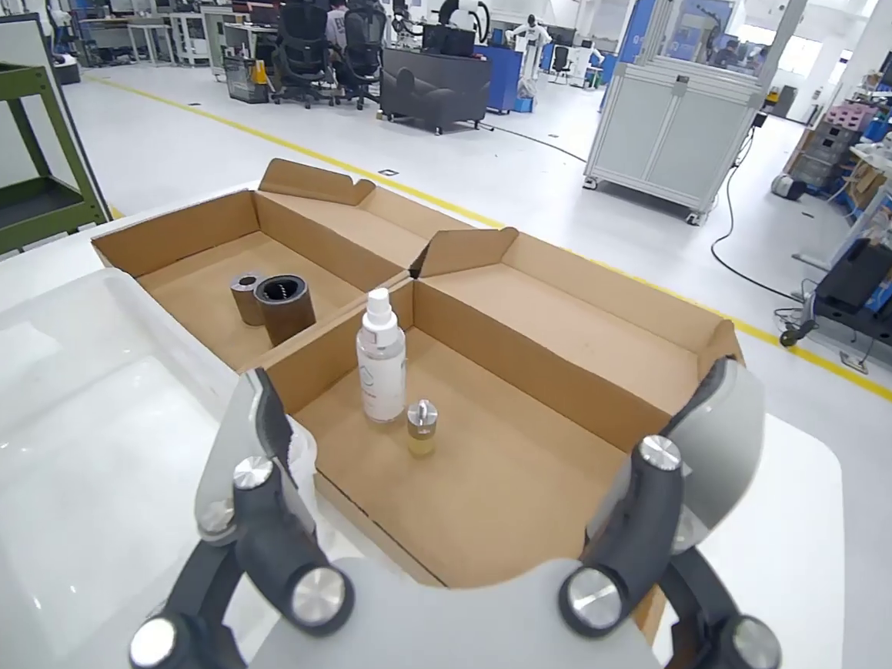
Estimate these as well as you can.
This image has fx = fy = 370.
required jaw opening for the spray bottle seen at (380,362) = 1.5 inches.
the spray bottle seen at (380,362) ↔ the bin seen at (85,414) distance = 11.4 inches.
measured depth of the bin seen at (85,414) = 12.6 inches.
